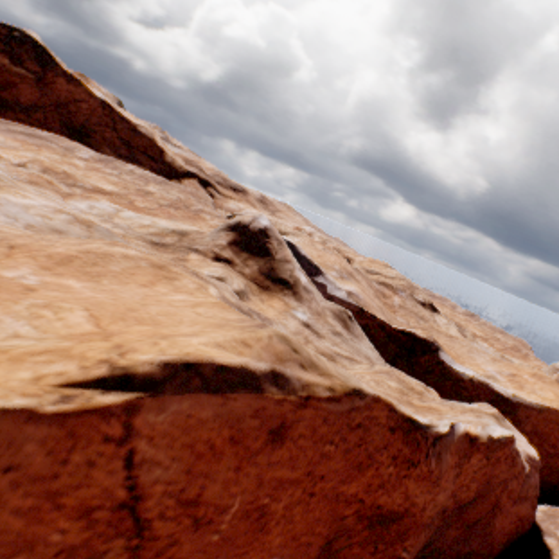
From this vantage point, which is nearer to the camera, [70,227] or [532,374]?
[70,227]

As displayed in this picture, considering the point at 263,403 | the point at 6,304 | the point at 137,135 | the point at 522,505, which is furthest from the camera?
the point at 137,135

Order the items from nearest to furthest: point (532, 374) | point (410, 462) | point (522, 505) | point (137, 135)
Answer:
1. point (410, 462)
2. point (522, 505)
3. point (532, 374)
4. point (137, 135)

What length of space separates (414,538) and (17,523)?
33.5ft

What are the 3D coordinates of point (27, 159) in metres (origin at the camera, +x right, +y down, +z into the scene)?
(-12.68, -6.30, 31.79)

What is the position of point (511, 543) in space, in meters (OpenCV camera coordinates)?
(8.97, 10.12, 21.47)

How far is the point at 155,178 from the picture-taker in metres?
37.4

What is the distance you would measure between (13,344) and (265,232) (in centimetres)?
1944

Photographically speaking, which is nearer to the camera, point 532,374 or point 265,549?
point 265,549

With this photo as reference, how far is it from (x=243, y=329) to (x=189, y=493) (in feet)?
9.41

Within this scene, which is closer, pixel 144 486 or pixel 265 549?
pixel 144 486

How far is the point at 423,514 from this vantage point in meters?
14.0

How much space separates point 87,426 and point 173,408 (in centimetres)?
112

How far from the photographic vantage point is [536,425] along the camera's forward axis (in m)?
31.1

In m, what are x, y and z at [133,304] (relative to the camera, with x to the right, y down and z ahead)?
(-2.50, 0.43, 10.82)

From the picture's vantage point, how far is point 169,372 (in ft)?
27.2

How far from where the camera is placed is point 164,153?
55.0m

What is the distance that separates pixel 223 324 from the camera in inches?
421

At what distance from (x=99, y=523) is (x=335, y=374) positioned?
4.61 meters

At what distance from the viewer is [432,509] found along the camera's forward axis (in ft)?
47.3

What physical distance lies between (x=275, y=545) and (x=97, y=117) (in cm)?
4711

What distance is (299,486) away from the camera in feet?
32.9

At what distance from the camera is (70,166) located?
3360 centimetres
